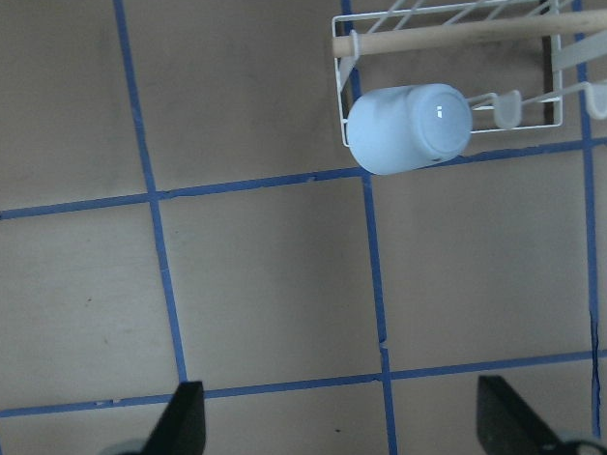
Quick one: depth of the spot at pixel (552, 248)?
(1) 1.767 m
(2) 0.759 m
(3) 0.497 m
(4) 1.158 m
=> 3
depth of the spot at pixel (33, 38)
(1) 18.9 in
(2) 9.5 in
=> 1
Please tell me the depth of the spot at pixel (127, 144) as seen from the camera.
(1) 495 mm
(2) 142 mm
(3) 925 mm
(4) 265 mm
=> 1
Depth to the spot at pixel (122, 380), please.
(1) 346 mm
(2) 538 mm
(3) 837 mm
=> 2
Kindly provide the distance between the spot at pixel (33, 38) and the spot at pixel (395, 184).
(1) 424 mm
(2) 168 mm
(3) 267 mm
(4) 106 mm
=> 1
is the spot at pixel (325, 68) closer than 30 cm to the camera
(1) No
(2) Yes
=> 1
